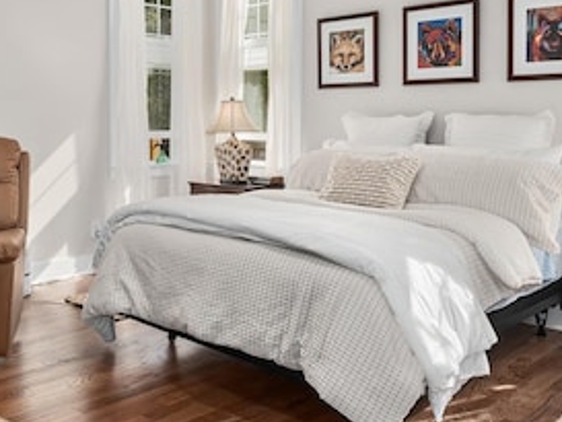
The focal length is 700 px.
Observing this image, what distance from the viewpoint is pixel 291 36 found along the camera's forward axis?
5.09 m

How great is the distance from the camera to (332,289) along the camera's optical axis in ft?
8.12

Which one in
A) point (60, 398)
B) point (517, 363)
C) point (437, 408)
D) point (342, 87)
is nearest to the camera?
point (437, 408)

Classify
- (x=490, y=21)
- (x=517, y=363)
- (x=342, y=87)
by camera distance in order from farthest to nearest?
(x=342, y=87), (x=490, y=21), (x=517, y=363)

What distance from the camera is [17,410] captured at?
2.76m

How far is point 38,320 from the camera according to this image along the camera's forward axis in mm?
3910

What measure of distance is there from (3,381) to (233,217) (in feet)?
4.04

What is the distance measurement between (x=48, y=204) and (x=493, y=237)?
3014 millimetres

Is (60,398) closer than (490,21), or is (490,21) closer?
(60,398)

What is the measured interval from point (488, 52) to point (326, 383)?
8.32 feet

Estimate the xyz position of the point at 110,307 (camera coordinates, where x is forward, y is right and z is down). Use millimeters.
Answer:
(3193, -788, 435)

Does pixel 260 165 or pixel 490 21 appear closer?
pixel 490 21

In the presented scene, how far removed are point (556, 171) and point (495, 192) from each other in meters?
0.34

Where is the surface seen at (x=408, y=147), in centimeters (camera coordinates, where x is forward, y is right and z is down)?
(418, 74, -39)

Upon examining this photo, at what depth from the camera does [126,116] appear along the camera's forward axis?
511cm

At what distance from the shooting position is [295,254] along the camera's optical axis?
268 centimetres

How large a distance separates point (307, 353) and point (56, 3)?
10.9 feet

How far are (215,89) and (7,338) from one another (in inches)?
123

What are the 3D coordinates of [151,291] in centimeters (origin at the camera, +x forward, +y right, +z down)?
(311, -58, 35)

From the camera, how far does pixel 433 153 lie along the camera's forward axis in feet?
12.4

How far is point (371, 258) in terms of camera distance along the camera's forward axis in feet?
7.99

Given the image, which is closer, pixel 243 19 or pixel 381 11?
pixel 381 11

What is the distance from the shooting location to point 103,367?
323cm
